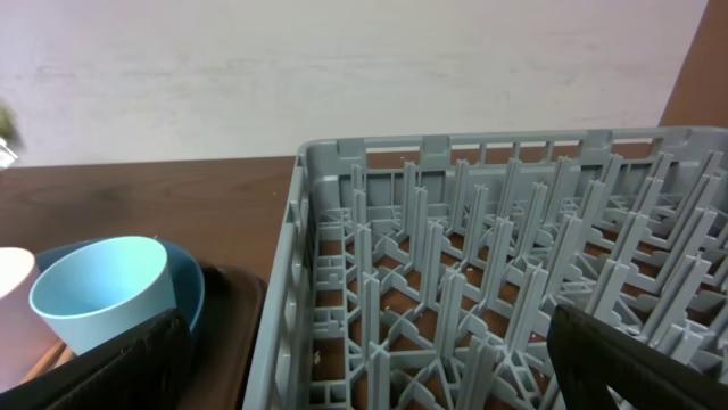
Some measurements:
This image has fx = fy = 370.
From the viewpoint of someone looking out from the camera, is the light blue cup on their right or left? left
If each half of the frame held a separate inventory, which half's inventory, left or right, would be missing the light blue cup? right
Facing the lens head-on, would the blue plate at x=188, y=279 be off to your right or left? right
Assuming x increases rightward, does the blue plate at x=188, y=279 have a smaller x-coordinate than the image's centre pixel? yes
